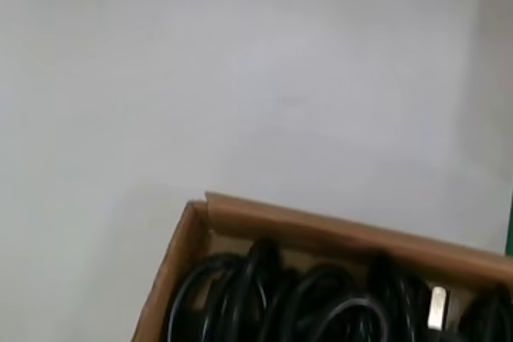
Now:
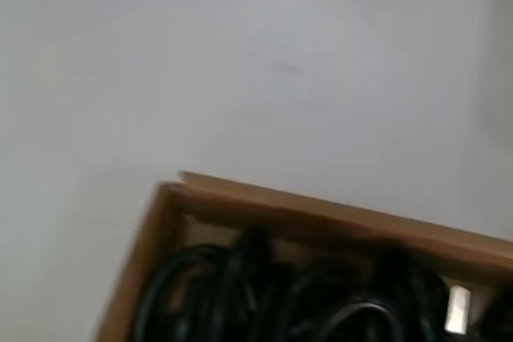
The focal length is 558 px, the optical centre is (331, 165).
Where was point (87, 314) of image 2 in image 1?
[124, 312]
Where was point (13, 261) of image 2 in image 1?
[62, 268]
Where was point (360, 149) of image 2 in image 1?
[357, 172]
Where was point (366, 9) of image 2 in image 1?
[362, 49]
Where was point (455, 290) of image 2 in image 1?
[435, 291]
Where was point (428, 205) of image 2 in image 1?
[416, 219]
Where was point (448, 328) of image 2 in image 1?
[430, 324]
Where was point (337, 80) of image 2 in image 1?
[337, 111]
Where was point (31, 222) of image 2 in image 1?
[77, 234]
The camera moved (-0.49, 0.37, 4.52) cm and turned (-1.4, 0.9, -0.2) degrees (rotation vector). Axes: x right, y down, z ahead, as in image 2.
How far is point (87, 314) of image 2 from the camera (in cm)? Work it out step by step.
Match in image 1: (124, 312)
Lens distortion: small
Corrected for the turn = (124, 312) rotated by (1.4, -0.9, 0.2) degrees = (115, 298)
Shift in x = 115 − 87 = 28 px
Pixels from centre = 115 − 331 = -216 px
Depth = (focal length × move right − pixels from centre × move ahead) / shift = (558 × (-0.49) − (-216) × 4.52) / 28 = (-273.42 − (-976.32)) / 28 = 702.9 / 28 = 25.1 cm
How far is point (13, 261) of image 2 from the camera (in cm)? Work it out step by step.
Match in image 1: (62, 268)
Lens distortion: small
Corrected for the turn = (62, 268) rotated by (1.4, -0.9, 0.2) degrees = (52, 254)
Shift in x = 52 − 13 = 39 px
Pixels from centre = 52 − 331 = -279 px
Depth = (focal length × move right − pixels from centre × move ahead) / shift = (558 × (-0.49) − (-279) × 4.52) / 39 = (-273.42 − (-1261.08)) / 39 = 987.66 / 39 = 25.3 cm
